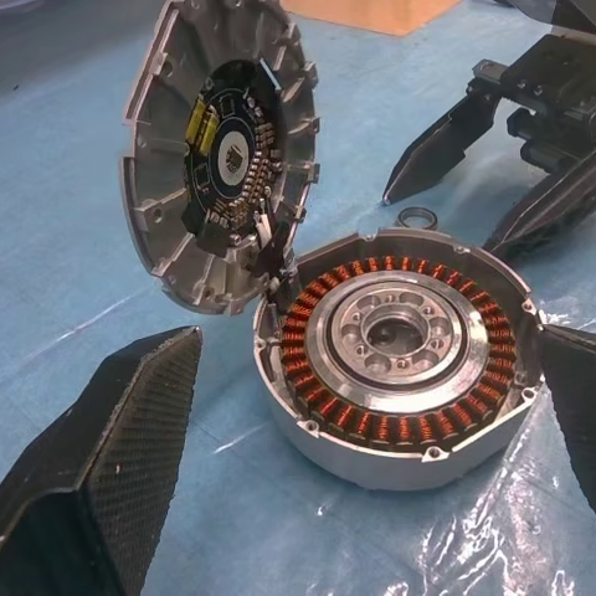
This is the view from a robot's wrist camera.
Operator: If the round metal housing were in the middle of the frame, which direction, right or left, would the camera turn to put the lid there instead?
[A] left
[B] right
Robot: [A] left
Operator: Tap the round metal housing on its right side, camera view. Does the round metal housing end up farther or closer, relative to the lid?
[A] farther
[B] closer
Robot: [B] closer
